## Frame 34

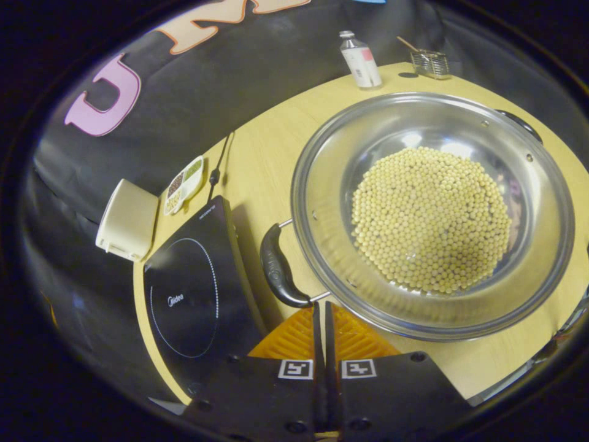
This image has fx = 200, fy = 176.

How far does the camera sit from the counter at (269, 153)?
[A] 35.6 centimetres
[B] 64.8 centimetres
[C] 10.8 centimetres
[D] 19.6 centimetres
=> [A] 35.6 centimetres
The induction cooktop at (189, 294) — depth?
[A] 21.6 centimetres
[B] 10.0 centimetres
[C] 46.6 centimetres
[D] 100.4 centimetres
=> [A] 21.6 centimetres
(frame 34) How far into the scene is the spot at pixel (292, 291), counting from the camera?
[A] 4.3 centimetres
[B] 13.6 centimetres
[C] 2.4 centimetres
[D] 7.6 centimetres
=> [B] 13.6 centimetres
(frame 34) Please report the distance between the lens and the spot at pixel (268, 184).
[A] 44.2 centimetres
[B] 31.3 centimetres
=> [B] 31.3 centimetres
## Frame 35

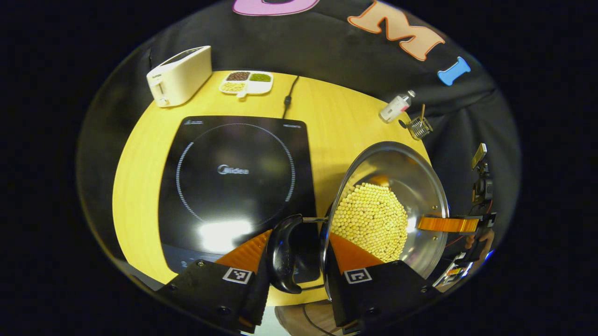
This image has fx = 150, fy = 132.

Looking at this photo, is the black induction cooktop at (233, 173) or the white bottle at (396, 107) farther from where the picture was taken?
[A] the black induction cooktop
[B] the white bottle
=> [B] the white bottle
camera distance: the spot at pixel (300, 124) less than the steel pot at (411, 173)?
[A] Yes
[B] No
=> [B] No
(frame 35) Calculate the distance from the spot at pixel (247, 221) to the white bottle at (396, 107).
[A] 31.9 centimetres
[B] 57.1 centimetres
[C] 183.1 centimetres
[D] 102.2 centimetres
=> [B] 57.1 centimetres
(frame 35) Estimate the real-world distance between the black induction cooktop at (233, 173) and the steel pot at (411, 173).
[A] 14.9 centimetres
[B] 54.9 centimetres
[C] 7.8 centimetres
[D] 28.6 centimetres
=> [D] 28.6 centimetres
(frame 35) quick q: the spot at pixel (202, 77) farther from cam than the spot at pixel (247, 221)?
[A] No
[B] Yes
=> [B] Yes
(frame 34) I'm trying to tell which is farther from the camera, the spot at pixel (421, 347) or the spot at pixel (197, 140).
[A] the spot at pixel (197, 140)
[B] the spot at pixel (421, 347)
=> [A] the spot at pixel (197, 140)
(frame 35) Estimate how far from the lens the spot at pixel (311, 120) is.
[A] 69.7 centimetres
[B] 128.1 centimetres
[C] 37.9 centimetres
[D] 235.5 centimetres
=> [C] 37.9 centimetres
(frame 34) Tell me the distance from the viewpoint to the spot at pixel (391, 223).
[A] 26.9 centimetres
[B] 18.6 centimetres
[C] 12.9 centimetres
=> [B] 18.6 centimetres
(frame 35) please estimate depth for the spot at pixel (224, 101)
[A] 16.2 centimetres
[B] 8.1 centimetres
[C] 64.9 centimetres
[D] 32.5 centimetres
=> [D] 32.5 centimetres
